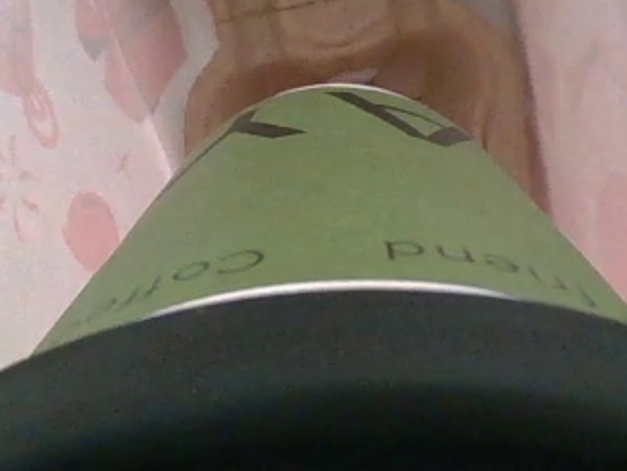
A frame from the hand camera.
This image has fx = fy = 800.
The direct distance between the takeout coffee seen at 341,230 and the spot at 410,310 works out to 1.7cm.
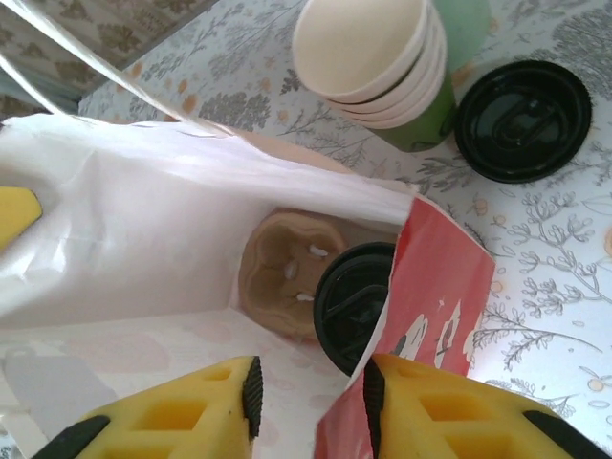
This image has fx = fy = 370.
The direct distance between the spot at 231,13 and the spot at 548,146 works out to 45.3cm.
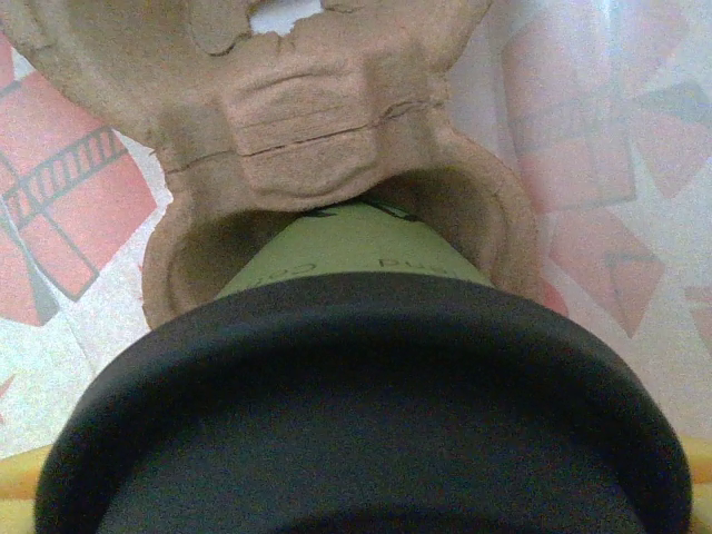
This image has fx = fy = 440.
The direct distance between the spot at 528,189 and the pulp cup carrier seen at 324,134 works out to 8.4cm.
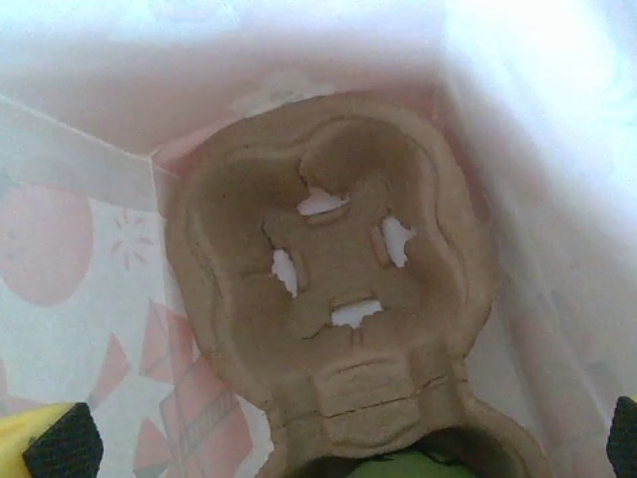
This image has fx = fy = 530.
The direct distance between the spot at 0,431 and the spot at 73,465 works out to 1.3cm.
